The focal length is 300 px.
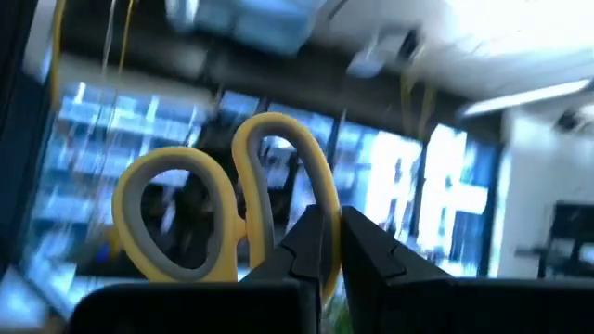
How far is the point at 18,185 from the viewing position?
94.29 inches

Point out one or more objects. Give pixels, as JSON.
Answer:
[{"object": "yellow-handled scissors", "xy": [227, 209]}]

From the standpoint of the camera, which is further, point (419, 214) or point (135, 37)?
point (419, 214)

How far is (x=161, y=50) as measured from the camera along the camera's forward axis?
9.778ft

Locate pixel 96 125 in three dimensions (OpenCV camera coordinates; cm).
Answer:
(-200.1, -40.4, 289.7)

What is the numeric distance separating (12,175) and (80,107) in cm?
85.0

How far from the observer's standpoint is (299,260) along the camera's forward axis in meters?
0.066

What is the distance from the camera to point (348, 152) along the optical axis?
145.83 inches

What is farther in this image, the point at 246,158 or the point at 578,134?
the point at 578,134

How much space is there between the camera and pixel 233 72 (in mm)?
3192

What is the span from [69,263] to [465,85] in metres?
3.999

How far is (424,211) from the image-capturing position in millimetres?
3954

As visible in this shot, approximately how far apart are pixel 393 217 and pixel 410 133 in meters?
1.097

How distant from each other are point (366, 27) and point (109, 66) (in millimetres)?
2510

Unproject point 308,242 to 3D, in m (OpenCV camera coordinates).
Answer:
(0.001, 0.019, 0.076)

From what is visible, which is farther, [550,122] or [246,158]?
[550,122]

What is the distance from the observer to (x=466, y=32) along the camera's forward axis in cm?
274.6

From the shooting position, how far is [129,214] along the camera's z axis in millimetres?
106
